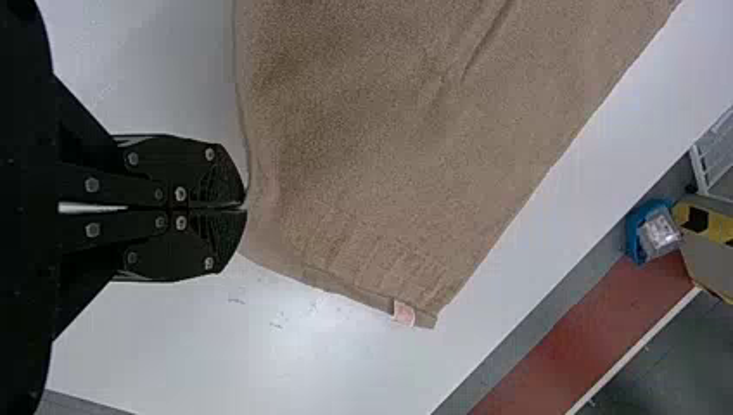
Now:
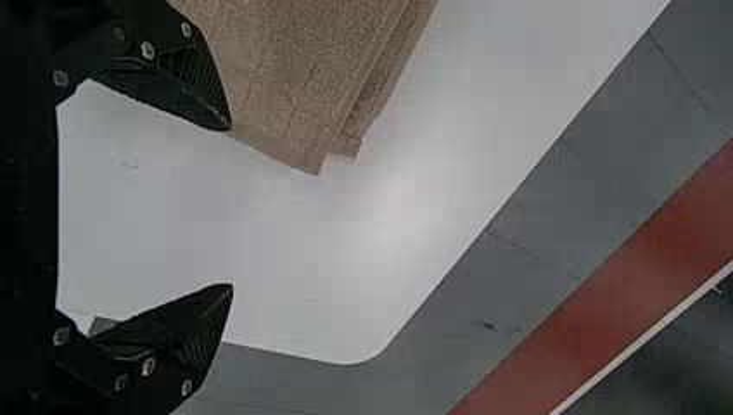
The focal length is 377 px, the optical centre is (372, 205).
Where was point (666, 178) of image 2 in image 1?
[558, 304]
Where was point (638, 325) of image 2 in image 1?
out of view
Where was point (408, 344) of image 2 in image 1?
out of view
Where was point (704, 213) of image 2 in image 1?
[584, 335]
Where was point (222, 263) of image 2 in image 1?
[301, 392]
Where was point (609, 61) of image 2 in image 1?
[556, 278]
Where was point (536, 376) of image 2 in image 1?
out of view
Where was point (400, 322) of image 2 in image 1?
out of view
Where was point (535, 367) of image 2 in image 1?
out of view
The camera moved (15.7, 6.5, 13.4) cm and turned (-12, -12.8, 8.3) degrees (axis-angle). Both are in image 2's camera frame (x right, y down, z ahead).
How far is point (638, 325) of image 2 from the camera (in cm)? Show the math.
Same point in image 1: out of view, so can't triangulate
Estimated depth ~ 218.5 cm
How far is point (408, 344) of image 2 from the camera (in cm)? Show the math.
Same point in image 1: out of view, so can't triangulate
Estimated depth ~ 171.6 cm
